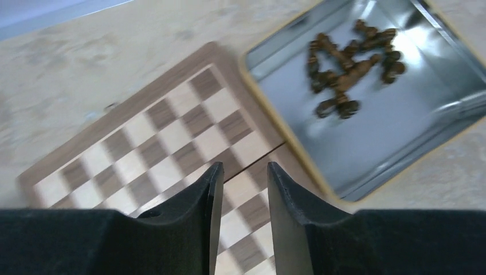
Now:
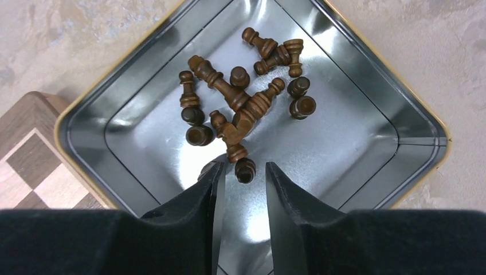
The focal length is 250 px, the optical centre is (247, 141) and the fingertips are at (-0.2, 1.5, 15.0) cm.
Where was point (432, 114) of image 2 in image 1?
out of view
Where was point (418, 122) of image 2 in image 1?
[483, 90]
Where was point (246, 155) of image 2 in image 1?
[348, 101]
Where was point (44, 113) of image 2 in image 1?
[218, 56]
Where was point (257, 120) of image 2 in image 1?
[359, 77]
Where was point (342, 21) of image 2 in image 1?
[434, 13]
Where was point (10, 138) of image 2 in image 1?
[194, 67]
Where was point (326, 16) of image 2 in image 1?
[420, 12]
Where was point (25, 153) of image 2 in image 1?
[202, 78]
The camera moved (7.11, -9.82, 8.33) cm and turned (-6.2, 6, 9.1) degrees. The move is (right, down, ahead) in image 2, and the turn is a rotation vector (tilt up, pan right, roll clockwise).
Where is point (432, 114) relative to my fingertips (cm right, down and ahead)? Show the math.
In image 1: out of view, so can't triangulate
Estimated depth ≈ 14.6 cm
Right of the camera ≈ 11.0 cm
Down from the camera ≈ -1.6 cm
Offset = (right, down, depth) − fingertips = (11.0, -1.6, 14.6) − (-0.2, 1.5, 15.0) = (11.2, -3.1, -0.4) cm
Between the fingers? no
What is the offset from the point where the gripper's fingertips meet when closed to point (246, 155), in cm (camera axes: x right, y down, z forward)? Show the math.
In image 1: (348, 101)
Lens distortion: small
Without the rotation = (348, 101) rotated by (6.2, -6, -9.1) degrees = (311, 61)
Shift in y = 61 − 155 = -94 px
Pixels from centre = 61 − 141 = -80 px
Depth = (focal length × move down − pixels from centre × move ahead) / shift = (250 × (-9.82) − (-80) × 8.33) / (-94) = (-2455 − (-666.4)) / (-94) = -1788.6 / (-94) = 19.0 cm
Right of the camera = (x − centre x) × depth / focal length = (246 − 247) × 19.0 / 250 = -0.1 cm
Down from the camera = (y − centre y) × depth / focal length = (155 − 141) × 19.0 / 250 = 1.1 cm
Offset = (right, down, depth) − fingertips = (-0.1, 1.1, 19.0) − (-0.2, 1.5, 15.0) = (0.1, -0.4, 4.0) cm
Between the fingers? no
